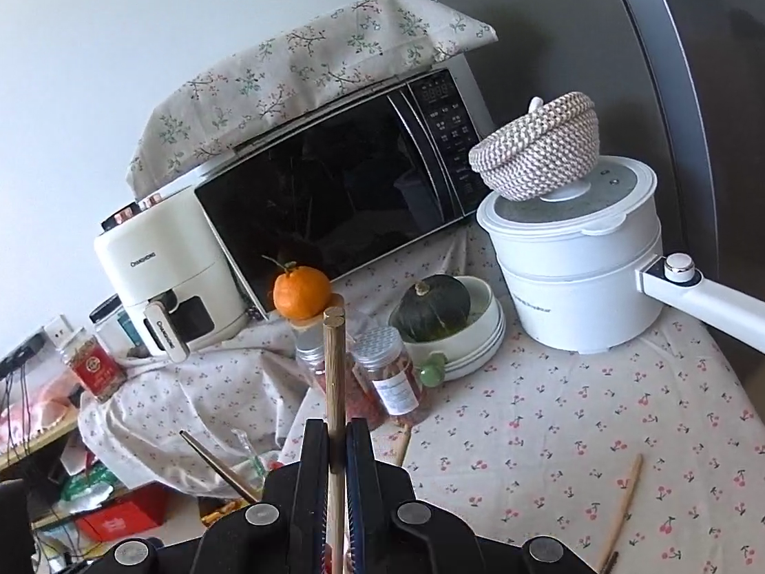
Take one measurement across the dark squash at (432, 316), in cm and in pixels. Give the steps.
True size ≈ 7.9 cm
Edges: (419, 281), (440, 338)
Size in pixels = √((440 - 419)² + (338 - 281)²) = 61 px
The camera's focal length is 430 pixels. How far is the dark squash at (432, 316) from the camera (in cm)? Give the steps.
Distance from the camera = focal length · true size / size in pixels = 430 · 7.9 / 61 = 55.7 cm
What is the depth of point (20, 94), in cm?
73.8
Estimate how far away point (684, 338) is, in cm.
38.2
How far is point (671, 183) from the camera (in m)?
0.43
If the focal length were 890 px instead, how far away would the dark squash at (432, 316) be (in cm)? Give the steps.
Distance from the camera = focal length · true size / size in pixels = 890 · 7.9 / 61 = 115.3 cm
